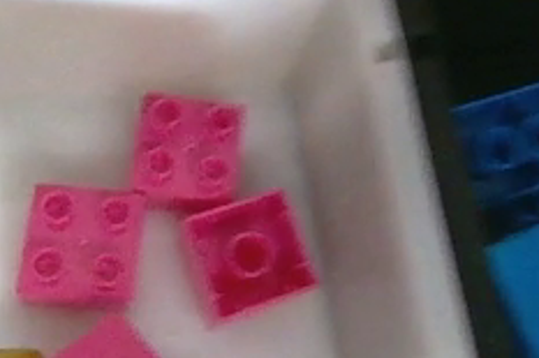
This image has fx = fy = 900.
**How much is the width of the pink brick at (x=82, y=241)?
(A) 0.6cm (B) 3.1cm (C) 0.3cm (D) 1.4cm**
(B)

